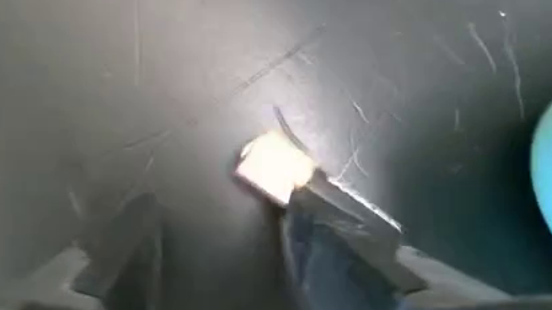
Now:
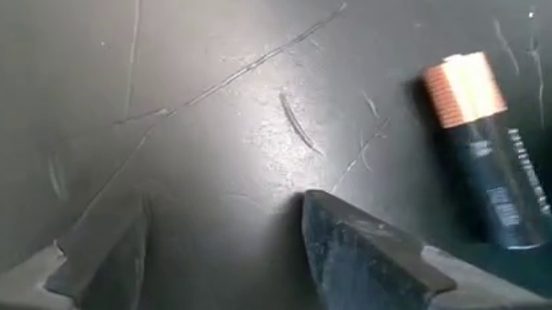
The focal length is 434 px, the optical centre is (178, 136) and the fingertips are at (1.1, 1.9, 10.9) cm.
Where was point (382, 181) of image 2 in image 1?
[374, 181]
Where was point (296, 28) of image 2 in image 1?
[285, 46]
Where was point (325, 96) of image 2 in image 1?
[316, 106]
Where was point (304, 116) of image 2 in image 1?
[297, 127]
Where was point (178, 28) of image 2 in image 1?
[177, 55]
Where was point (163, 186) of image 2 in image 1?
[173, 200]
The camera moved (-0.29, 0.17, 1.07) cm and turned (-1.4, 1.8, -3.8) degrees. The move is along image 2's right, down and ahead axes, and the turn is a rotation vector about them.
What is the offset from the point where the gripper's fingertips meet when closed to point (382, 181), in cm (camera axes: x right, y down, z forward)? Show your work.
In image 1: (374, 181)
Lens distortion: small
With the camera's turn undone = (374, 181) rotated by (1.4, -1.8, 3.8) degrees = (354, 182)
Disparity in x = 354 - 382 = -28 px
Pixels from centre = 354 - 178 = 176 px
Depth = (focal length * move right - pixels from centre * move ahead) / disparity = (434 * (-0.29) - 176 * 1.07) / (-28) = (-125.86 - 188.32) / (-28) = -314.18 / (-28) = 11.2 cm
Right of the camera = (x - centre x) * depth / focal length = (382 - 178) * 11.2 / 434 = 5.3 cm
Down from the camera = (y - centre y) * depth / focal length = (181 - 136) * 11.2 / 434 = 1.2 cm
Offset = (right, down, depth) - fingertips = (5.3, 1.2, 11.2) - (1.1, 1.9, 10.9) = (4.2, -0.7, 0.3) cm
Between the fingers? maybe
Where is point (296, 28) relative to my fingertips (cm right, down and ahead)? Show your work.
In image 1: (285, 46)
Lens distortion: small
With the camera's turn undone = (285, 46) rotated by (1.4, -1.8, 3.8) degrees = (277, 42)
Disparity in x = 277 - 296 = -19 px
Pixels from centre = 277 - 178 = 99 px
Depth = (focal length * move right - pixels from centre * move ahead) / disparity = (434 * (-0.29) - 99 * 1.07) / (-19) = (-125.86 - 105.93) / (-19) = -231.79 / (-19) = 12.2 cm
Right of the camera = (x - centre x) * depth / focal length = (296 - 178) * 12.2 / 434 = 3.3 cm
Down from the camera = (y - centre y) * depth / focal length = (28 - 136) * 12.2 / 434 = -3.0 cm
Offset = (right, down, depth) - fingertips = (3.3, -3.0, 12.2) - (1.1, 1.9, 10.9) = (2.2, -4.9, 1.3) cm
Between the fingers? no
